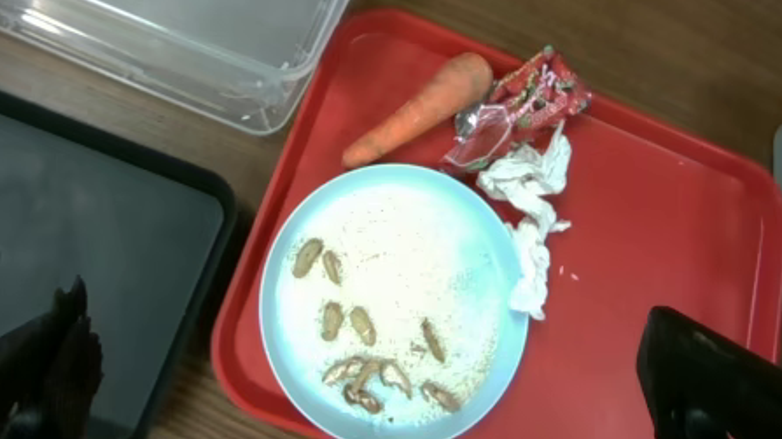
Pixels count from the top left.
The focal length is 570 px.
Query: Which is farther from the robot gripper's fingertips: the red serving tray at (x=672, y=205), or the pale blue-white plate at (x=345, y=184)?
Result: red serving tray
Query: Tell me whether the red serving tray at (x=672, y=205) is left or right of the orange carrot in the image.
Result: right
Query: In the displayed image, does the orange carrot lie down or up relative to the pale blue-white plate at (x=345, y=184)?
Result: up
